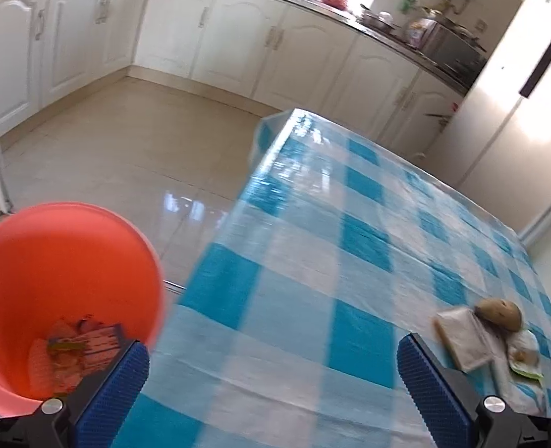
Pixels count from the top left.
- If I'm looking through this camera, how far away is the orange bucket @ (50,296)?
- Roughly 30.6 cm
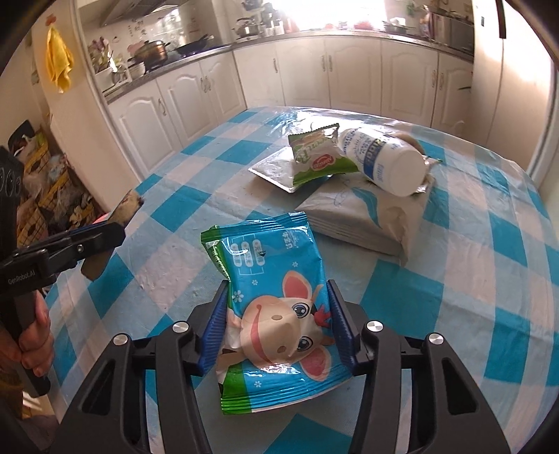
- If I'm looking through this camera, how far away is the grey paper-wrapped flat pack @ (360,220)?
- Roughly 14.0 cm
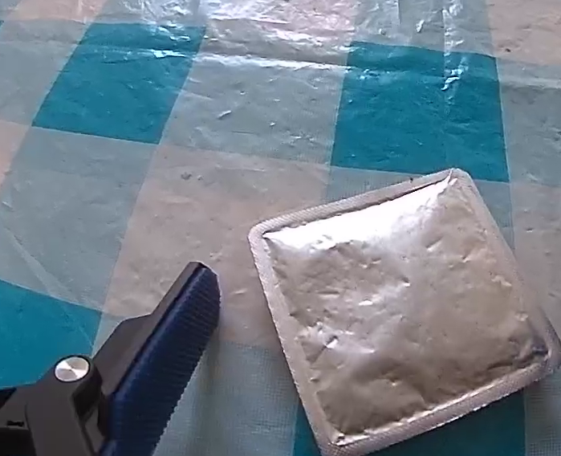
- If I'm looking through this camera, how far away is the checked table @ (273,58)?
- Roughly 17.0 cm
